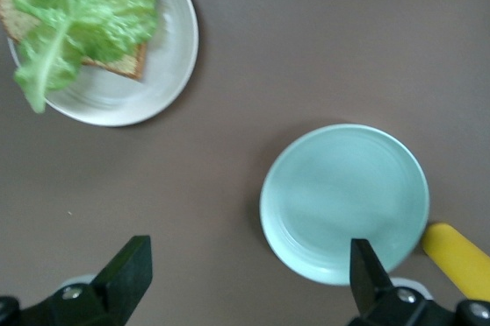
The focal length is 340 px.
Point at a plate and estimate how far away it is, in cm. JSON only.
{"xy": [345, 182], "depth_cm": 41.3}
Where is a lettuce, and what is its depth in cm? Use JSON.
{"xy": [91, 2], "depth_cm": 32.9}
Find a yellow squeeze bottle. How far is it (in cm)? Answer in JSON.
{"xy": [473, 272], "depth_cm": 34.4}
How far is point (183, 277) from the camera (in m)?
0.43
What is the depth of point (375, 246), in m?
0.42
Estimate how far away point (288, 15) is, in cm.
38.6
